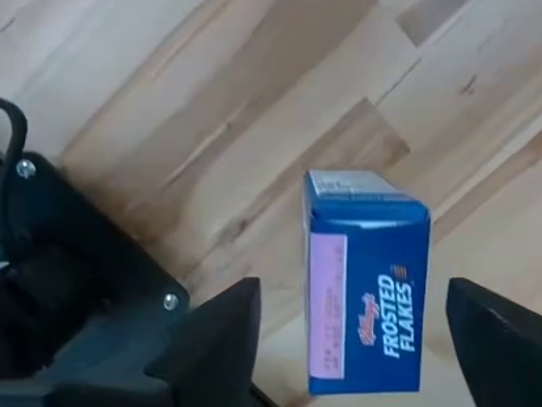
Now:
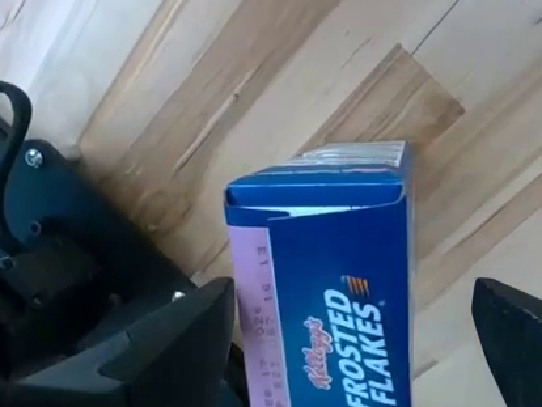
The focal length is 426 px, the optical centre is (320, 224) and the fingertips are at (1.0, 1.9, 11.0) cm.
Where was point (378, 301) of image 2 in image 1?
[410, 281]
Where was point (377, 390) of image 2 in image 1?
[404, 341]
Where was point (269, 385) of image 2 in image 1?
[329, 345]
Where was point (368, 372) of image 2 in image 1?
[400, 329]
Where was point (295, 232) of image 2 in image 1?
[364, 238]
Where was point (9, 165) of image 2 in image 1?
[11, 175]
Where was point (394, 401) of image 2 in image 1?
[413, 348]
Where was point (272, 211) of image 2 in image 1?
[350, 224]
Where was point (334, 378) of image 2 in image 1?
[377, 336]
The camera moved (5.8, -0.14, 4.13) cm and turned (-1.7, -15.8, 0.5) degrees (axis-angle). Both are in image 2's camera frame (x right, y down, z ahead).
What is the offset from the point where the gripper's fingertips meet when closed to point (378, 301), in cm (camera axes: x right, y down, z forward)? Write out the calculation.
Same point in image 1: (410, 281)
Lens distortion: small
Corrected for the turn = (410, 281) rotated by (1.7, 15.8, -0.5) degrees = (544, 272)
Parallax in x = 544 − 378 = 166 px
Pixels from centre = 544 − 320 = 224 px
Depth = (focal length × move right − pixels from centre × move ahead) ÷ parallax = (426 × 5.8 − 224 × 4.13) ÷ 166 = (2470.8 − 925.12) ÷ 166 = 1545.68 ÷ 166 = 9.3 cm
Right of the camera = (x − centre x) × depth ÷ focal length = (378 − 320) × 9.3 ÷ 426 = 1.3 cm
Down from the camera = (y − centre y) × depth ÷ focal length = (301 − 224) × 9.3 ÷ 426 = 1.7 cm
From the fingertips = (right, down, depth) − fingertips = (1.3, 1.7, 9.3) − (1.0, 1.9, 11.0) = (0.3, -0.2, -1.7) cm
If I closed now, would that point be between the fingertips? yes
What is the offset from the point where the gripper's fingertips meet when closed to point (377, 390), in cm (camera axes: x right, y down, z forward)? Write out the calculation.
Same point in image 1: (404, 341)
Lens distortion: small
Corrected for the turn = (404, 341) rotated by (1.7, 15.8, -0.5) degrees = (536, 337)
Parallax in x = 536 − 377 = 159 px
Pixels from centre = 536 − 320 = 216 px
Depth = (focal length × move right − pixels from centre × move ahead) ÷ parallax = (426 × 5.8 − 216 × 4.13) ÷ 159 = (2470.8 − 892.08) ÷ 159 = 1578.72 ÷ 159 = 9.9 cm
Right of the camera = (x − centre x) × depth ÷ focal length = (377 − 320) × 9.9 ÷ 426 = 1.3 cm
Down from the camera = (y − centre y) × depth ÷ focal length = (390 − 224) × 9.9 ÷ 426 = 3.9 cm
From the fingertips = (right, down, depth) − fingertips = (1.3, 3.9, 9.9) − (1.0, 1.9, 11.0) = (0.3, 2.0, -1.1) cm
If I closed now, would that point be between the fingertips? maybe
